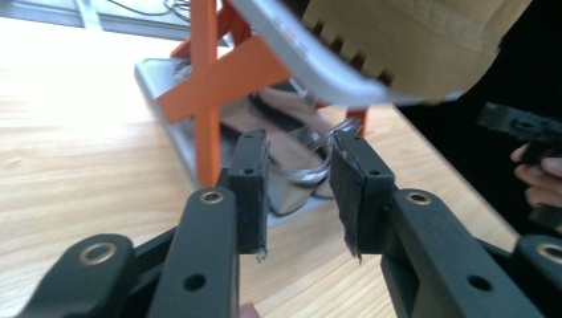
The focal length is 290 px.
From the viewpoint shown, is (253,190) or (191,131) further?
(191,131)

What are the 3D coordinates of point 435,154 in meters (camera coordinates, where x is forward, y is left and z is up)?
(0.581, -0.314, 0.010)

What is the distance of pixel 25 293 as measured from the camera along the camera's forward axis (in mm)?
173

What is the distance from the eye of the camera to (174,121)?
0.933 ft

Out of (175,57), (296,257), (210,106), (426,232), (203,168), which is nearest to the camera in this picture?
(426,232)

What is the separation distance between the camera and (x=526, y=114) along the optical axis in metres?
0.286

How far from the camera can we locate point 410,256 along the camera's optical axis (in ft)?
0.214

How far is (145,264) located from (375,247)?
2.58 inches

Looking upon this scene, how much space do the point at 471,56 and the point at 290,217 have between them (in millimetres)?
207

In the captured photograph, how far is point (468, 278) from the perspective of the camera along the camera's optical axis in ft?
0.172

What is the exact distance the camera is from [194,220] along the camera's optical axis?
6.7 centimetres

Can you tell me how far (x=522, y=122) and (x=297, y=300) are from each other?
281 mm

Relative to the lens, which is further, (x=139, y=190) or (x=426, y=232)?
(x=139, y=190)

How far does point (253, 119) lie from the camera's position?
0.328 m

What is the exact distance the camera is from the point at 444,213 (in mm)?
69

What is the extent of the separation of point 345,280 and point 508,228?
1.365 feet

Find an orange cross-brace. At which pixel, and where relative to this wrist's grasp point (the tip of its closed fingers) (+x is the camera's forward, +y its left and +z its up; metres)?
(212, 80), offset (0.109, 0.062, 0.063)

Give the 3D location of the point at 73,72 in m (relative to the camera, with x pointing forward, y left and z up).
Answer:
(0.299, 0.217, 0.091)
